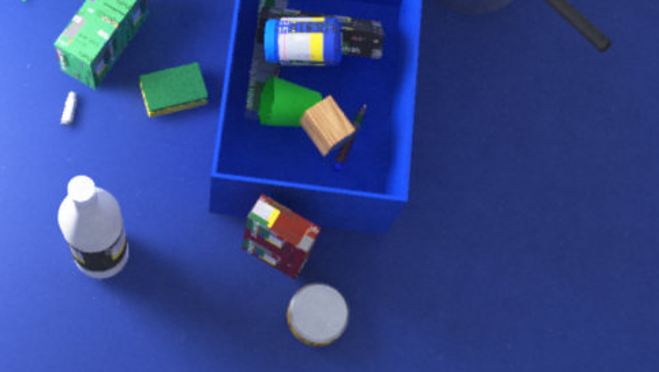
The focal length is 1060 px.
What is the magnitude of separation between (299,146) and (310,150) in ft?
0.057

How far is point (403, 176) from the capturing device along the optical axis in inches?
56.21

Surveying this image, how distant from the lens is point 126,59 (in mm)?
1592

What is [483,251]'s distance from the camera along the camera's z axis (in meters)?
1.571

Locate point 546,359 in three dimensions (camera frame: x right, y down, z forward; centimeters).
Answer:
(31.2, 24.9, 153.3)

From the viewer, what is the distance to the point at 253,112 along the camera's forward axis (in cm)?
155.7

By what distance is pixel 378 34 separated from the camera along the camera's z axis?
1509 mm

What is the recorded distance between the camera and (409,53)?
4.940ft

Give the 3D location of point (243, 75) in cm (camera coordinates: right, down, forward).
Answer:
(-13.1, -16.8, 160.5)

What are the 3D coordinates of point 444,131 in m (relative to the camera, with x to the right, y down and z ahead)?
(0.176, -0.084, 1.622)

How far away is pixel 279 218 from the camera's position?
54.21 inches

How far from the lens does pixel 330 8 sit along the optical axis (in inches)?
65.28

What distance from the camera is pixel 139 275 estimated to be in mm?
1496
